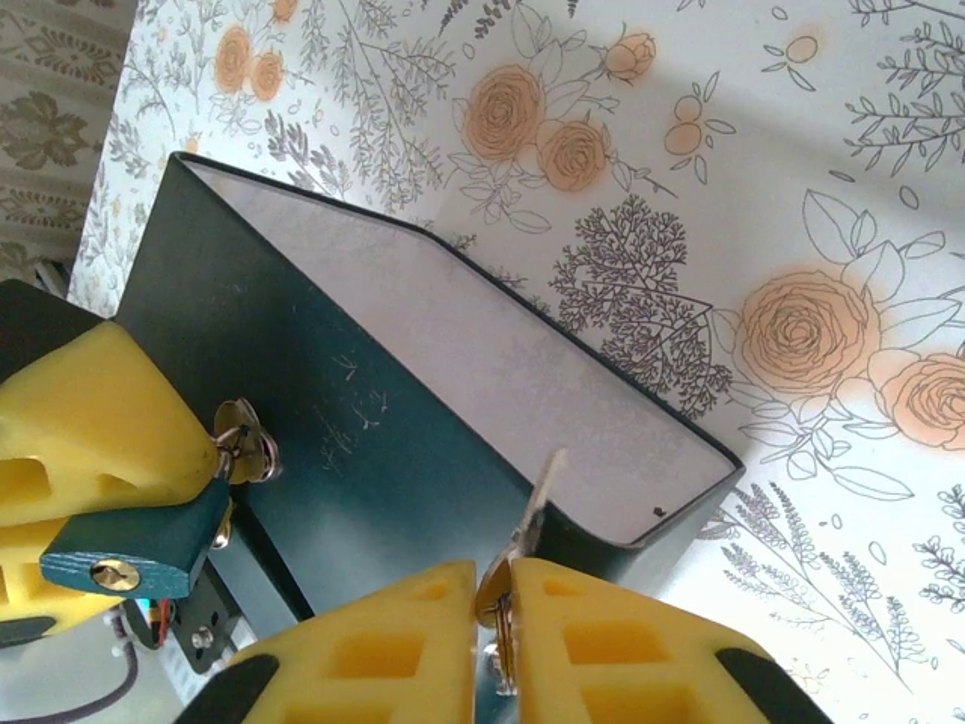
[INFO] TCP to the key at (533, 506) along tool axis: 13 mm.
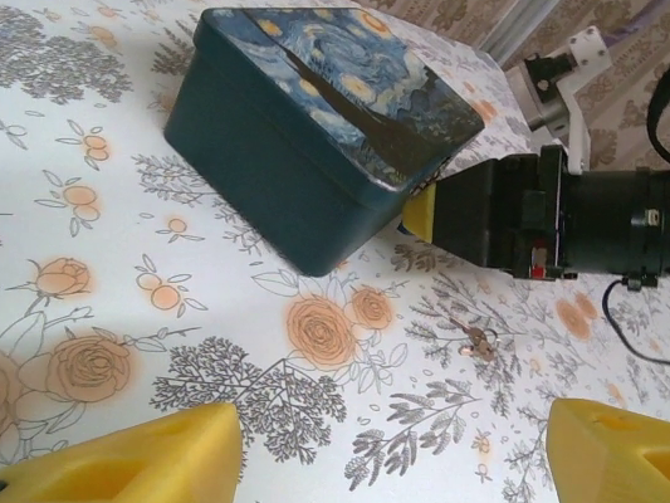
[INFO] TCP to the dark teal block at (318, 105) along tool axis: 175 mm.
